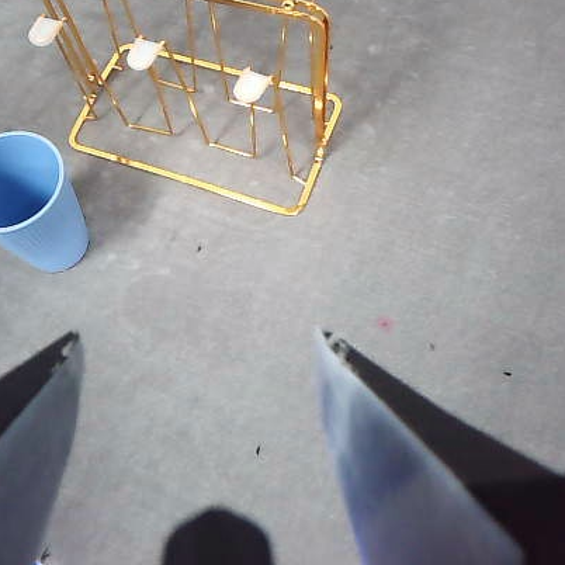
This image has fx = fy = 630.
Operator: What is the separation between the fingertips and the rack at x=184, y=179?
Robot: ~440mm.
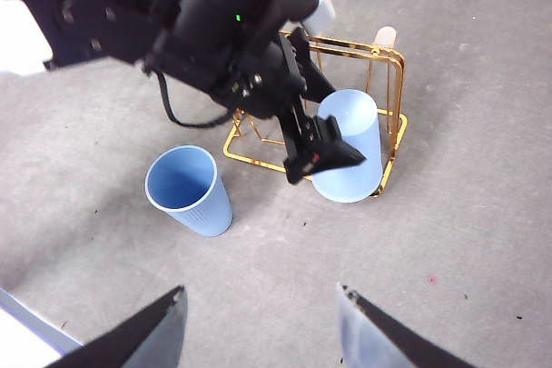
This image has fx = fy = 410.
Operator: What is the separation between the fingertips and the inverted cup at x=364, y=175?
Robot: ~330mm.
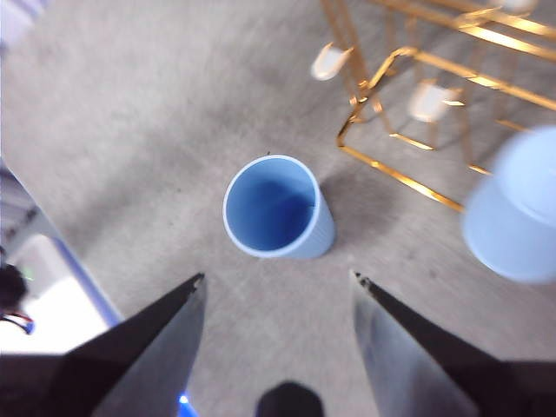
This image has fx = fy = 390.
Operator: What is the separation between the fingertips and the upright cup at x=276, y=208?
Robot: ~263mm.
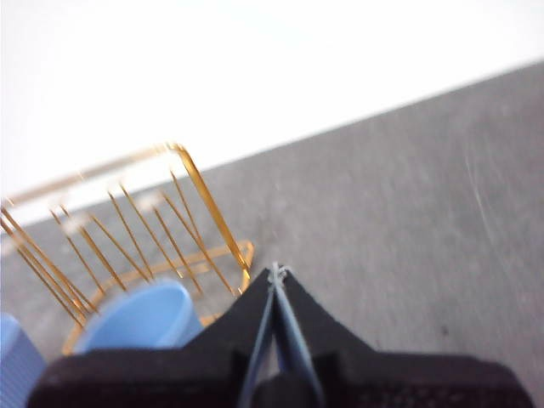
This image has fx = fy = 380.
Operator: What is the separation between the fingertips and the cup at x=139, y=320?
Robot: ~224mm.
